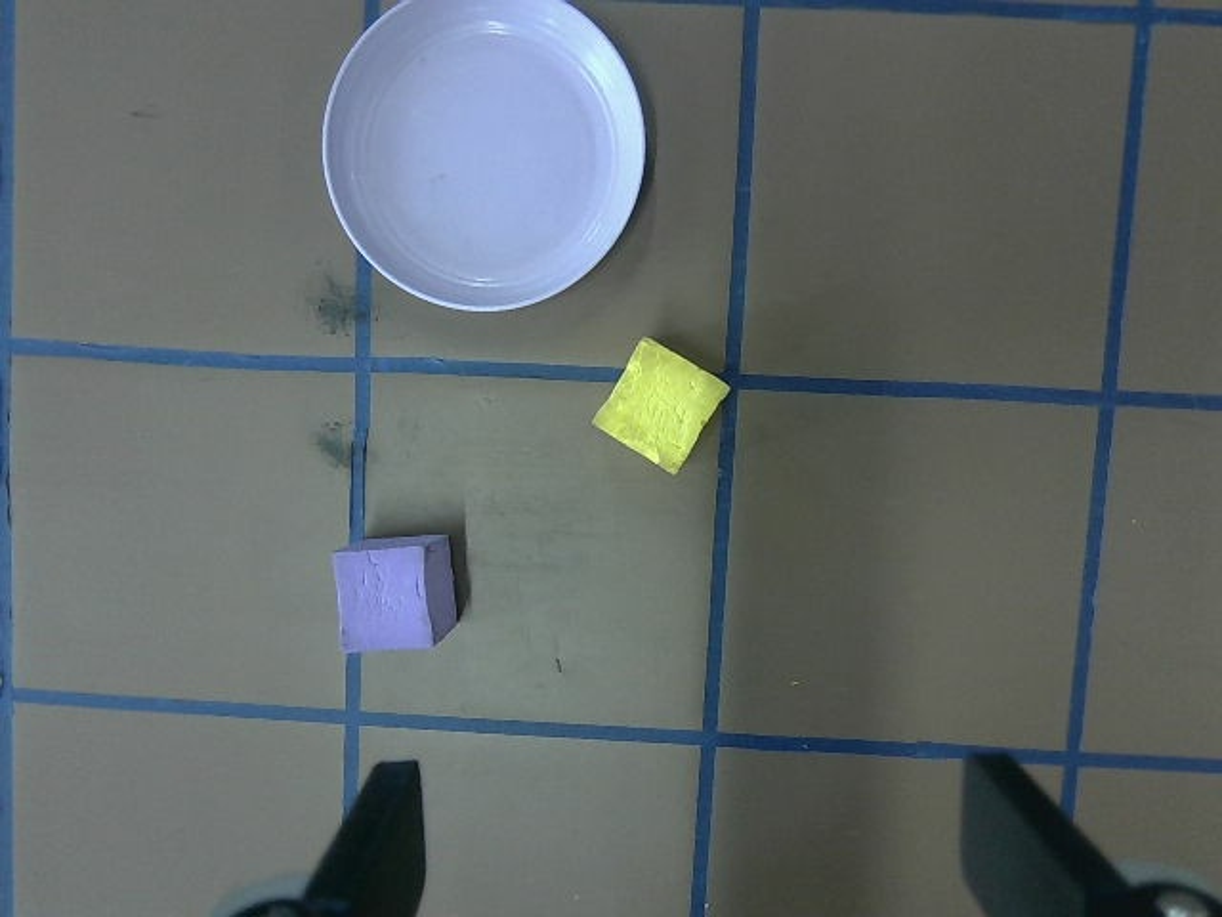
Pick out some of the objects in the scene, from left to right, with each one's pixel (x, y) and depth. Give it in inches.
- purple block: [392, 593], 20.8 in
- white plate: [482, 155], 22.1 in
- yellow block: [661, 402], 20.3 in

